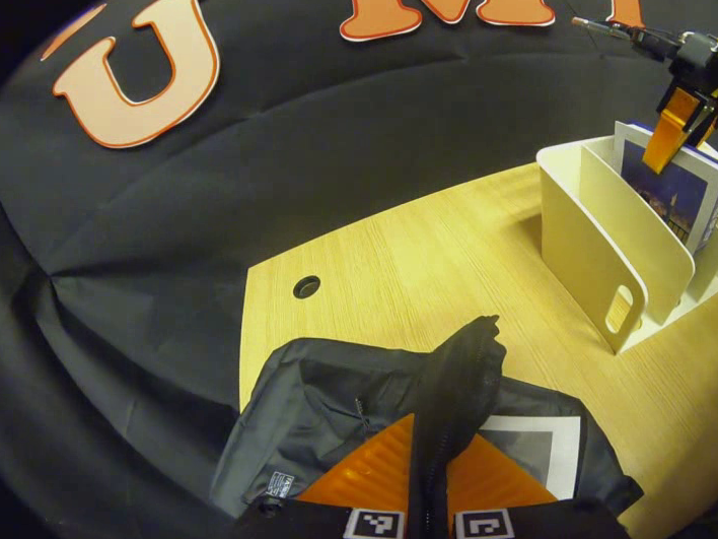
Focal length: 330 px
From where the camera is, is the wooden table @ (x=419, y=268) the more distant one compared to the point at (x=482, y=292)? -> Yes
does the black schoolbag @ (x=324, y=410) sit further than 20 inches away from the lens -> No
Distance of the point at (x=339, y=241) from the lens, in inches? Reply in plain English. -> The estimated depth of the point at (x=339, y=241) from the camera is 26.5 inches.
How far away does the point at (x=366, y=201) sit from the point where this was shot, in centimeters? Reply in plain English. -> The camera is separated from the point at (x=366, y=201) by 63.9 centimeters.
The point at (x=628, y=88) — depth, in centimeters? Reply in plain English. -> The point at (x=628, y=88) has a depth from the camera of 43.5 centimeters.
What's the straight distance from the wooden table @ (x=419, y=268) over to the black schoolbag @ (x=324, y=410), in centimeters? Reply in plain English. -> In the real scene, the wooden table @ (x=419, y=268) and the black schoolbag @ (x=324, y=410) are separated by 31.0 centimeters, point to point.
